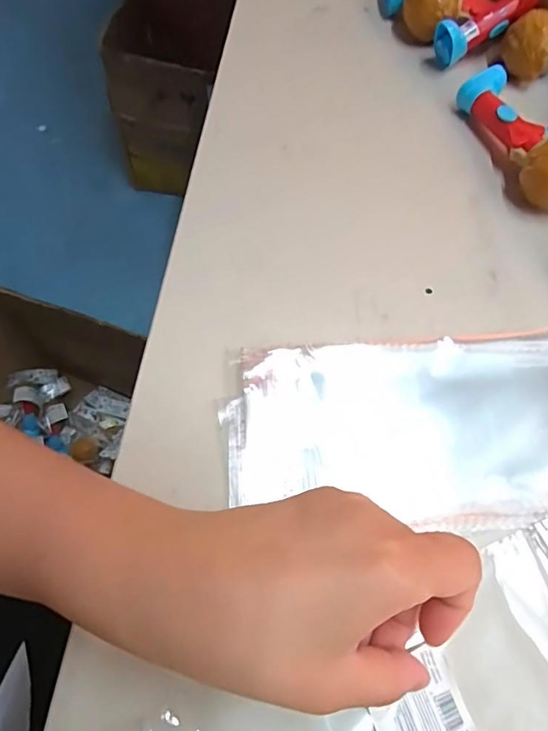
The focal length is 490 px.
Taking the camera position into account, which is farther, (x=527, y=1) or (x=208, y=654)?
(x=527, y=1)

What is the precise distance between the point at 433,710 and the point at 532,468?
0.408 ft

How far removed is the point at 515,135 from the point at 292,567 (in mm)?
325

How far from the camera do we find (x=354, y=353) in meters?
0.29

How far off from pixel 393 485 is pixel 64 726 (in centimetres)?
18.2

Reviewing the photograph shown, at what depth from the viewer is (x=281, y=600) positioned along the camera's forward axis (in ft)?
0.54

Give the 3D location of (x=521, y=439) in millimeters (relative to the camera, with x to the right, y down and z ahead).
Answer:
(134, 40, 266)

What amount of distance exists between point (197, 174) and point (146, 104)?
0.87 m

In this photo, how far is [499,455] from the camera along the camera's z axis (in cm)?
26.3

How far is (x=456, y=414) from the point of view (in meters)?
0.27

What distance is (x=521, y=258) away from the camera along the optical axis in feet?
1.05

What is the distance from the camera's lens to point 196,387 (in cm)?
27.9

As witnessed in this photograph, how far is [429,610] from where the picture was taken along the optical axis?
0.20m

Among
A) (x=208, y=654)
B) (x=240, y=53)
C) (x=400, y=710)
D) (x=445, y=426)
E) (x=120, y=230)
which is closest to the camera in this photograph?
(x=208, y=654)

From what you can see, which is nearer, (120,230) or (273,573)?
(273,573)

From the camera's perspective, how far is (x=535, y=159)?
1.037ft

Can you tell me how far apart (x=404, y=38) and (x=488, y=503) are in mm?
396

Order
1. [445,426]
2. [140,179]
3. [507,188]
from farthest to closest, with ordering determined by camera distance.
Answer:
1. [140,179]
2. [507,188]
3. [445,426]

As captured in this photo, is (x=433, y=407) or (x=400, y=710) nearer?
(x=400, y=710)

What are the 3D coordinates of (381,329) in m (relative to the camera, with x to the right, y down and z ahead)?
(0.065, -0.022, 0.296)

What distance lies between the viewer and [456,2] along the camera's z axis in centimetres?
39.0

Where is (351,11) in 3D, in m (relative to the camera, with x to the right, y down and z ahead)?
(0.069, -0.315, 0.431)

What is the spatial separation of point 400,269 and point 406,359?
0.219 feet
